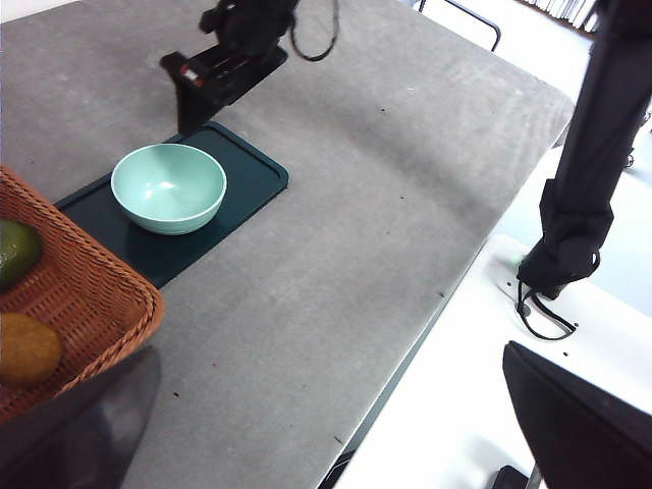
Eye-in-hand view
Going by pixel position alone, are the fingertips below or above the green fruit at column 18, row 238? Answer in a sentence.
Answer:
The fingertips appear below the green fruit at column 18, row 238 in the picture.
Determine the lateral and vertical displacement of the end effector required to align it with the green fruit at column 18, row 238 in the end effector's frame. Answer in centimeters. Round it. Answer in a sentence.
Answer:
In the tool frame, pointing the fingers straight at the green fruit at column 18, row 238 calls for a shift of 30 cm left and 8 cm down.
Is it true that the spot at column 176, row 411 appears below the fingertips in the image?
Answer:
Yes.
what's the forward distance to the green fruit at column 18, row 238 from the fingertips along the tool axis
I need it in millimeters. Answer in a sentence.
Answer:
The axial distance from the jaws to the green fruit at column 18, row 238 is 307 mm.
